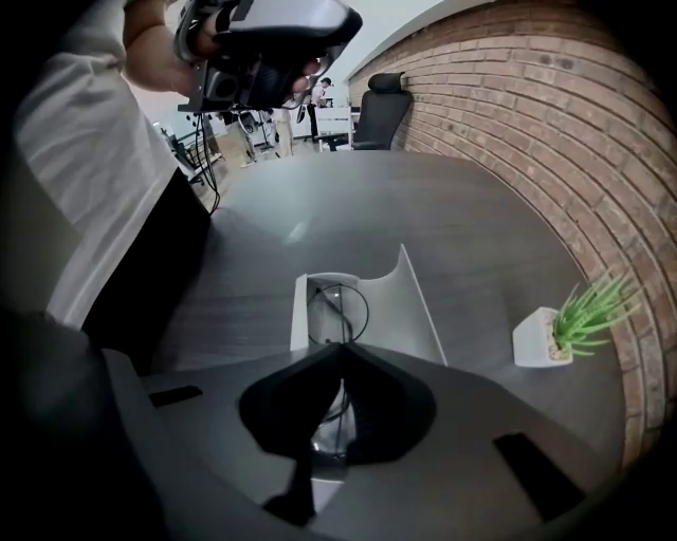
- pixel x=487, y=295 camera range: 0.144 m
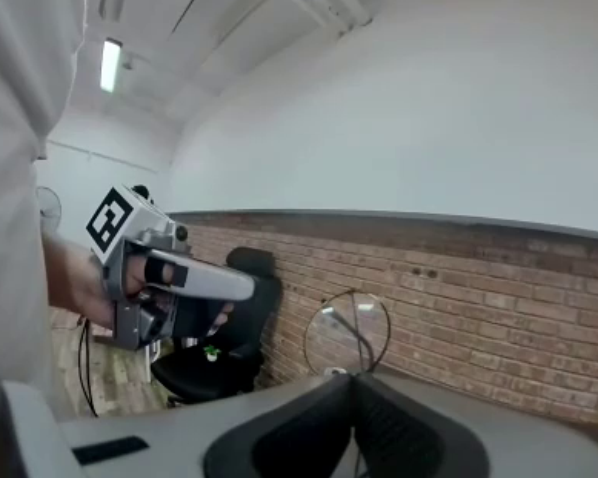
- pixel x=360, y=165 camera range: 1.036 m
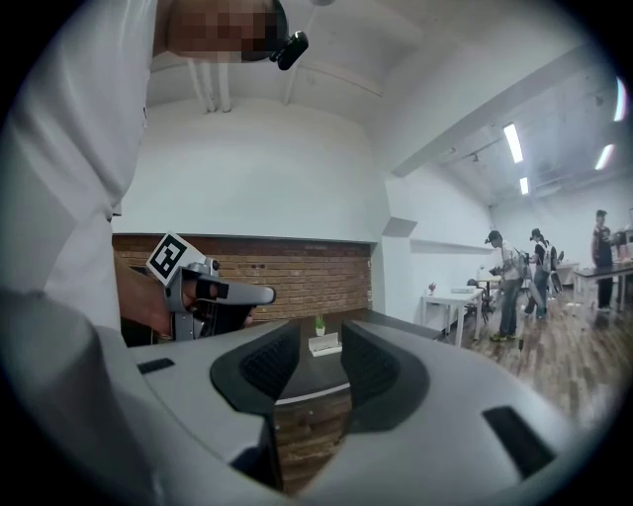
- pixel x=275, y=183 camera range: 1.144 m
